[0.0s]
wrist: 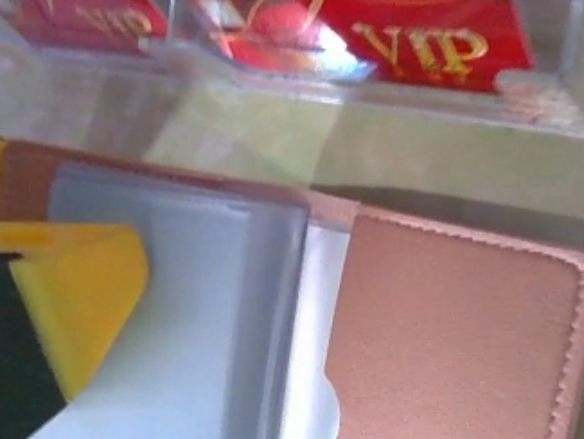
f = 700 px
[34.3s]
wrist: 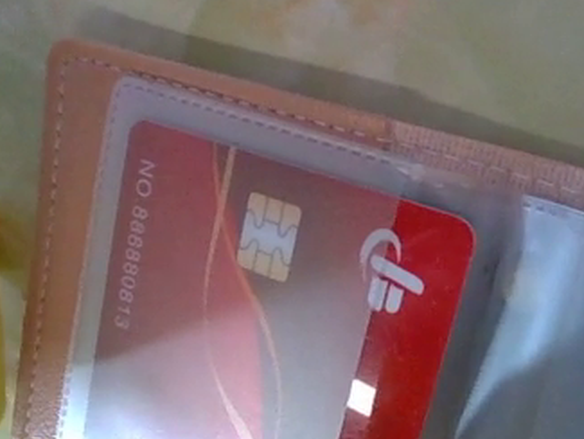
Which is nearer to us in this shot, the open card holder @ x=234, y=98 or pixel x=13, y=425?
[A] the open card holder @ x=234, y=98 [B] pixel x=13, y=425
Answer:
[A] the open card holder @ x=234, y=98
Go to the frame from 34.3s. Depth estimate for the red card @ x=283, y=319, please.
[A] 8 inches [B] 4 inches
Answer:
[B] 4 inches
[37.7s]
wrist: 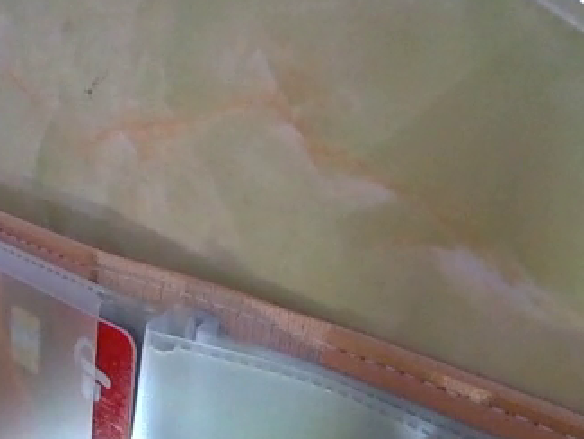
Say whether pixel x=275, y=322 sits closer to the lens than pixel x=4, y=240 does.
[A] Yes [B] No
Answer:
[A] Yes
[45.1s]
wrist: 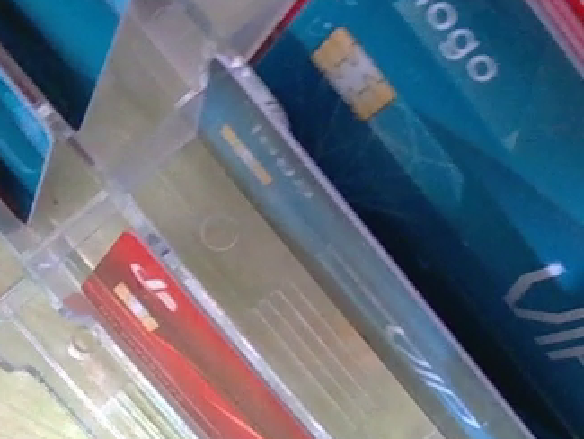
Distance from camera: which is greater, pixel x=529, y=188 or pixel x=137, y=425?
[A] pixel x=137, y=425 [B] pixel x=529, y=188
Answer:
[A] pixel x=137, y=425
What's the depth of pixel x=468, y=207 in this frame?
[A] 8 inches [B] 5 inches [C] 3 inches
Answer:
[C] 3 inches
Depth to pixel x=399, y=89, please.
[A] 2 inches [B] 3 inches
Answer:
[B] 3 inches
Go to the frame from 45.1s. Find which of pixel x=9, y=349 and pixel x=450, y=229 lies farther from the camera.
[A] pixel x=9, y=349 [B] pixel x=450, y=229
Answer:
[A] pixel x=9, y=349
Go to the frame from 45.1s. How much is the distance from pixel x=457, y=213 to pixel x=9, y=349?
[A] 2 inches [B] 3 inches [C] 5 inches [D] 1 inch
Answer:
[C] 5 inches
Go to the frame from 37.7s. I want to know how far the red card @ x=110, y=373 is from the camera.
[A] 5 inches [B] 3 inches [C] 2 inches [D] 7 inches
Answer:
[A] 5 inches
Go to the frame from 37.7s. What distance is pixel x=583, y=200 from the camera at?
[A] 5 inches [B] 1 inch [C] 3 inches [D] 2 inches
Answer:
[C] 3 inches
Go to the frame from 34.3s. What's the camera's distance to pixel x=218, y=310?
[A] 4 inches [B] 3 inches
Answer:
[A] 4 inches
